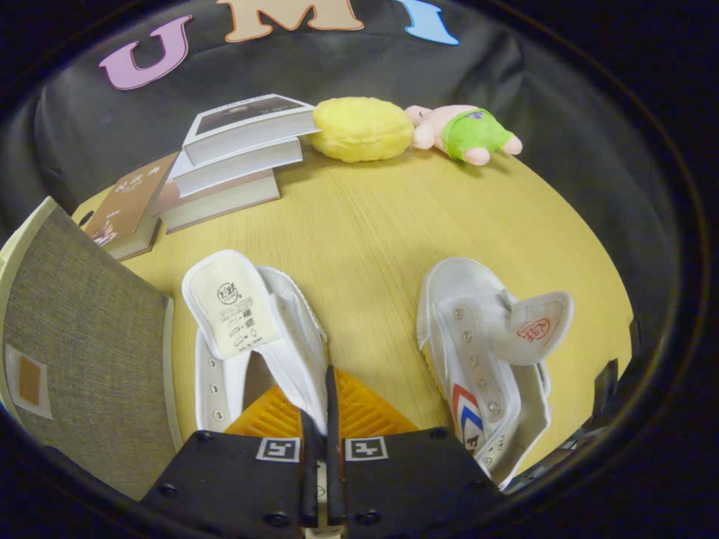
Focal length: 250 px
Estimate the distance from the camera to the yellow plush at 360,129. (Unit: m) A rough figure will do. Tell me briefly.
Estimated at 0.28 m.
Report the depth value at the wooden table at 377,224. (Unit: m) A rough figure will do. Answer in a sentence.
It's 0.27 m away.
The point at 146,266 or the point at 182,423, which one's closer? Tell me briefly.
The point at 182,423, by the look of it.
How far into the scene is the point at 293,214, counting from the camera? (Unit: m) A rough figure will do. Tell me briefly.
Roughly 0.28 m from the viewpoint.
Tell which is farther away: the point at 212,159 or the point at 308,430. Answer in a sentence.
The point at 212,159 is further away.
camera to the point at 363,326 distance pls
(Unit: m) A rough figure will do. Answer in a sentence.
It's 0.20 m away.
